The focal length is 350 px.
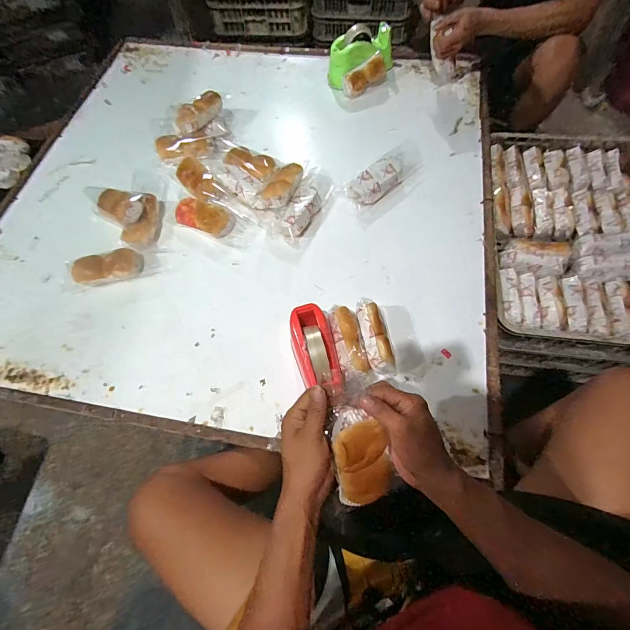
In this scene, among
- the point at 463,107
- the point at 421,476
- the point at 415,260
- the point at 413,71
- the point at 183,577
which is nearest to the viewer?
the point at 421,476

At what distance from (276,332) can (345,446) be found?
0.373 meters

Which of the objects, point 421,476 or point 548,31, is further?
point 548,31

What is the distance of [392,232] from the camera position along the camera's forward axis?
2.650 ft

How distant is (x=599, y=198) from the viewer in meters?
0.895

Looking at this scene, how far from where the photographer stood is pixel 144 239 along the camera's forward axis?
2.728 ft

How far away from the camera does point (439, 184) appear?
0.885 meters

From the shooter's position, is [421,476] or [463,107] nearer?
[421,476]

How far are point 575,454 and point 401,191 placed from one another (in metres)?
0.655

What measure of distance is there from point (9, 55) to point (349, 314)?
2307 mm

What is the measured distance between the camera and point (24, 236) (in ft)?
2.841

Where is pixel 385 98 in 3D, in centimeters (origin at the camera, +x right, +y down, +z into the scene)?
(21.9, -67.5, 108.4)

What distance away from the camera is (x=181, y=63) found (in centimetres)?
122.2

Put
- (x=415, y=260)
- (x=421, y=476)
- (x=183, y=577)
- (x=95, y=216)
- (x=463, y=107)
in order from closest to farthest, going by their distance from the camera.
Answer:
1. (x=421, y=476)
2. (x=183, y=577)
3. (x=415, y=260)
4. (x=95, y=216)
5. (x=463, y=107)

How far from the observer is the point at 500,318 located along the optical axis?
29.45 inches

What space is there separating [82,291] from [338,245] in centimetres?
59.2

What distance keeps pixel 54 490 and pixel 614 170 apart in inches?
69.00

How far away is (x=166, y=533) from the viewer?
504mm

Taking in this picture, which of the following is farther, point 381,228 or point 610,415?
point 381,228

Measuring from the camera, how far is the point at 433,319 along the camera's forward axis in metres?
0.722

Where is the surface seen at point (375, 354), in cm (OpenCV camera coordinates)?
(10.9, 7.1, 63.1)

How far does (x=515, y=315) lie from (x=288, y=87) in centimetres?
97.2

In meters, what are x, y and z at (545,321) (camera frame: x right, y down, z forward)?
(0.491, 0.013, 0.740)
